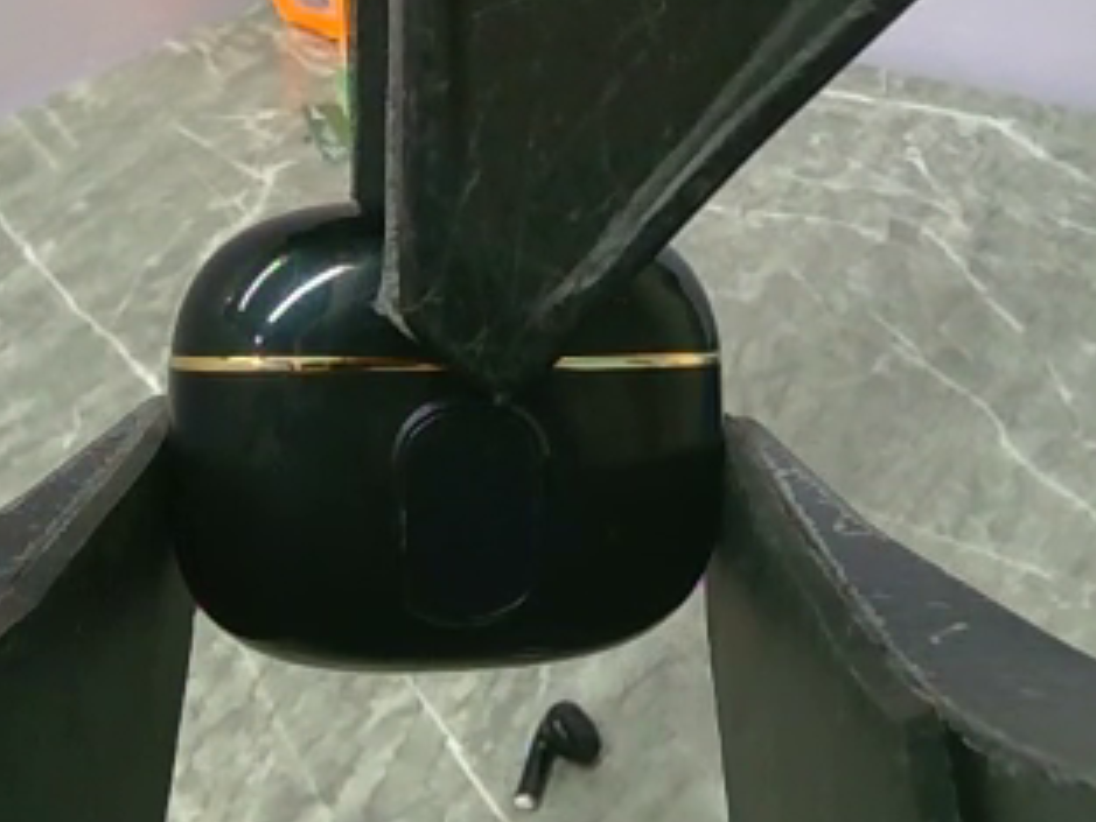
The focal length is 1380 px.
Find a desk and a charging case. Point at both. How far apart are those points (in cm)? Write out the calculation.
Desk: pixel (1090, 379), depth ≈ 50.1 cm
Charging case: pixel (446, 484), depth ≈ 12.2 cm
Offset in the image plane ≈ 21.6 cm
Depth offset = 50.1 - 12.2 = 37.9 cm
Total distance = sqrt(offset in the image plane^2 + depth offset^2) = sqrt(21.6^2 + 37.9^2) = 43.6 cm
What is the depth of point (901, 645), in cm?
8.5
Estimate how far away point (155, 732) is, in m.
0.12
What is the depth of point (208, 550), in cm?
12.5
